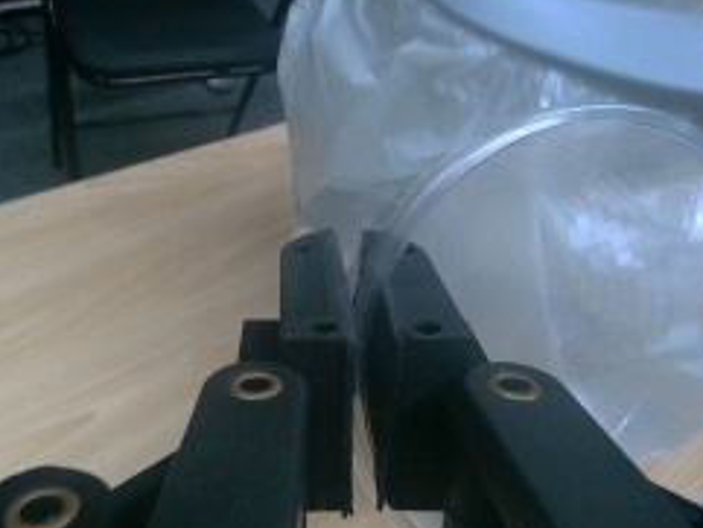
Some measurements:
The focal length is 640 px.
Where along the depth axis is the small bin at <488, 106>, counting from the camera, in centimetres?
Approximately 18.6 cm
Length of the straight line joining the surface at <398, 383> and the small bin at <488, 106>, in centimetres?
Approximately 12.5 cm
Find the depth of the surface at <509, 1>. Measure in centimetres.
Approximately 18.4 cm
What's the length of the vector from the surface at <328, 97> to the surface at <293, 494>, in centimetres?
Approximately 18.3 cm
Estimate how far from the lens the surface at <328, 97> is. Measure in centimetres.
Approximately 22.2 cm
